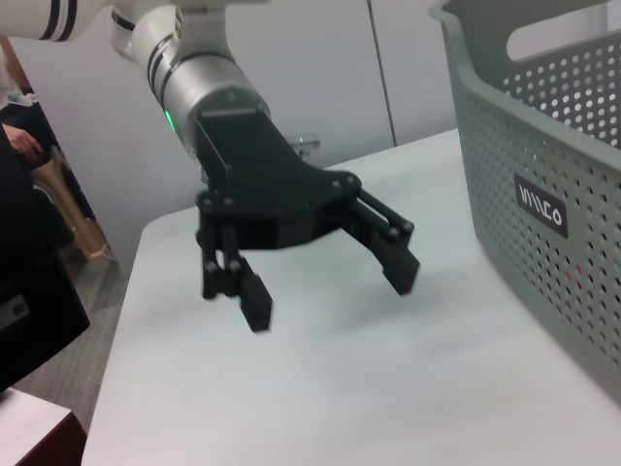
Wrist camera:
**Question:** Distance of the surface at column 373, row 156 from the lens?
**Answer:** Estimated at 71.4 cm.

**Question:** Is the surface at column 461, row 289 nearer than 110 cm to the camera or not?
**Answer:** Yes.

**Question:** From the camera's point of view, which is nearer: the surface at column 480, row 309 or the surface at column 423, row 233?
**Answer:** The surface at column 480, row 309 is in front.

